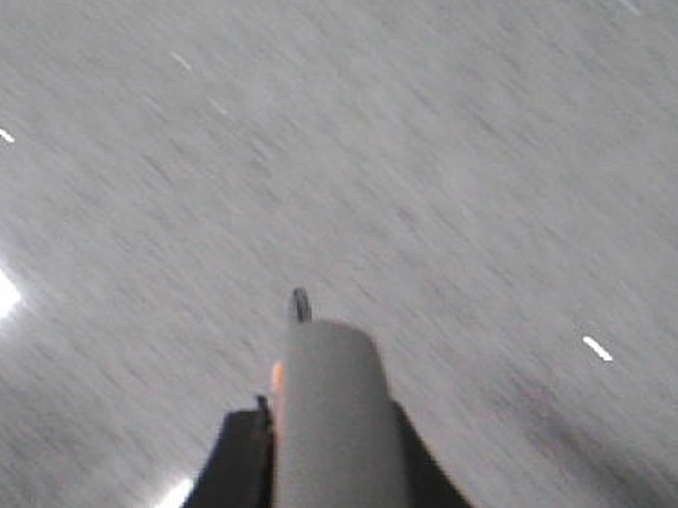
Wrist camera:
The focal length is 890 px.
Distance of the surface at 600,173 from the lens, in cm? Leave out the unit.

41.4

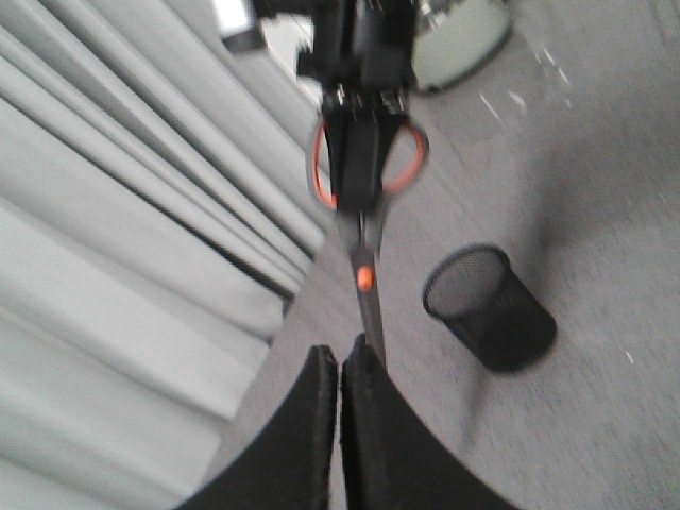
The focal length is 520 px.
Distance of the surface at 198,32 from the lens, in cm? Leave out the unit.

89.4

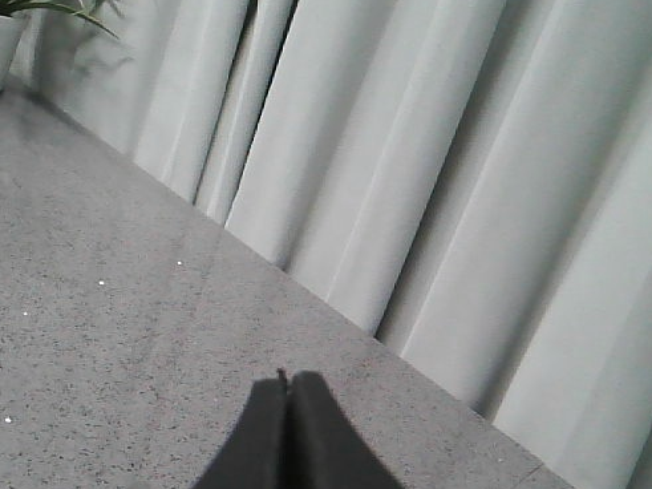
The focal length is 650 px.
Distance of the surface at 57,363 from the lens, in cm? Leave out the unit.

48.4

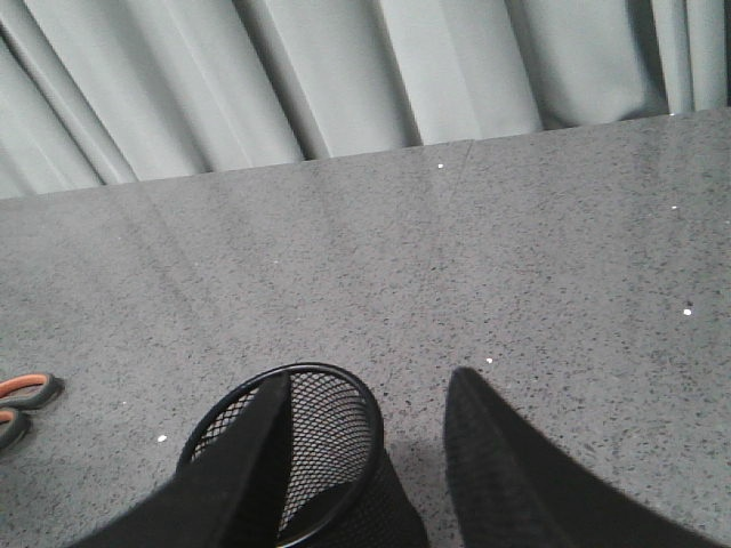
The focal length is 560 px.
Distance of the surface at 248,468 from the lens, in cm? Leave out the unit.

7.9

